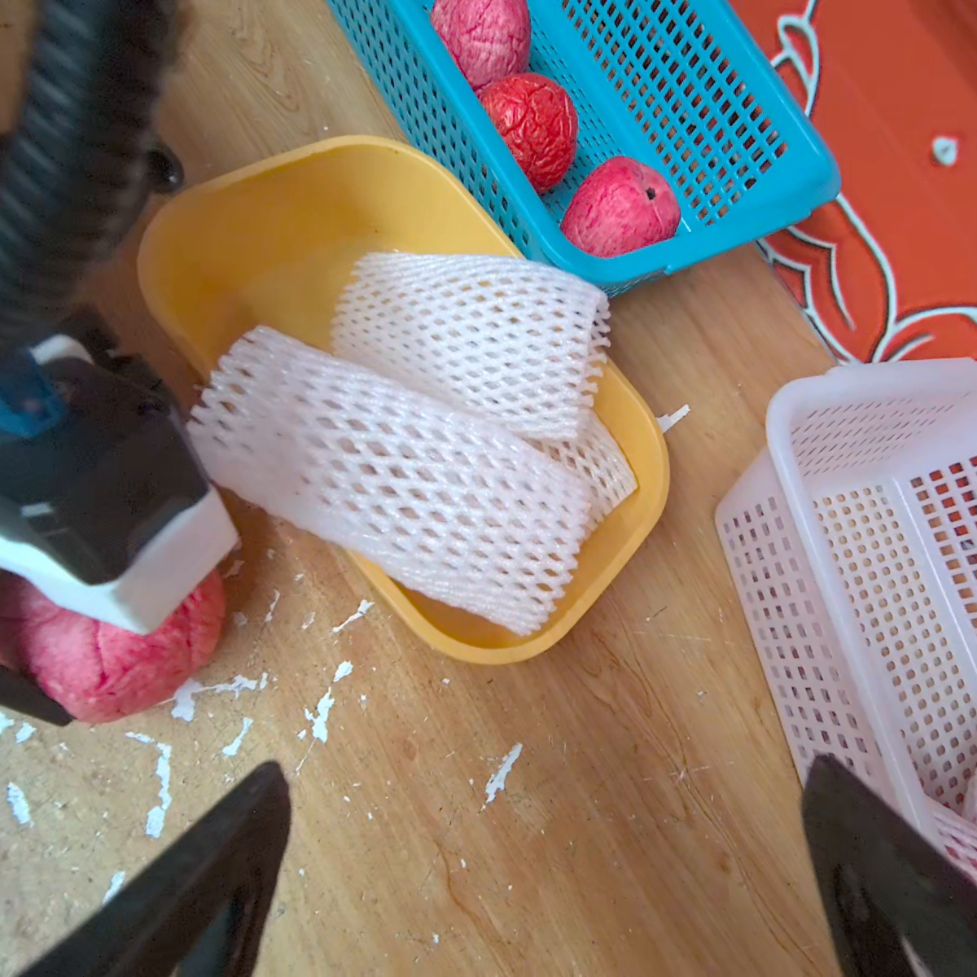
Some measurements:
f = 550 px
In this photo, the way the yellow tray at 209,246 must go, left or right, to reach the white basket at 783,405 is right.
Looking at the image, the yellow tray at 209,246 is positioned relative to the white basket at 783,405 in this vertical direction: up.
